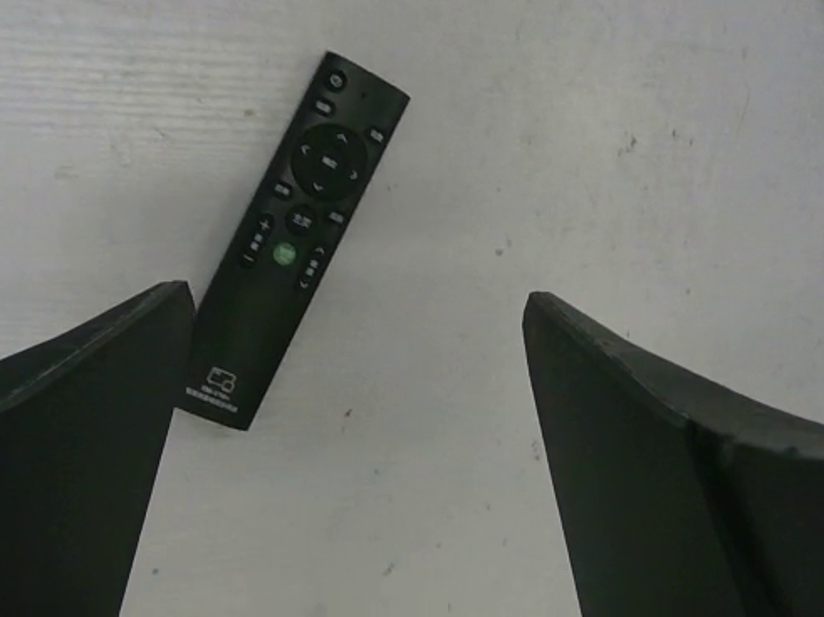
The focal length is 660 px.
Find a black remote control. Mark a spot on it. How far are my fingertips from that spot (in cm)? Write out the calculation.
Where the fingertips would meet: pixel (355, 303), depth: about 14.9 cm
Black remote control: pixel (259, 294), depth: about 25.6 cm
Ahead = object depth - fingertip depth = 25.6 - 14.9 = 10.7 cm
Right of the fingertips: about -4.1 cm
Down from the fingertips: about 0.9 cm
Straight-line distance = sqrt(ahead^2 + right^2 + down^2) = sqrt(10.7^2 + (-4.1)^2 + 0.9^2) = 11.5 cm
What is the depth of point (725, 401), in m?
0.085
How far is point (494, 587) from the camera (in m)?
0.320
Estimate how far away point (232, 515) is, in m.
0.278
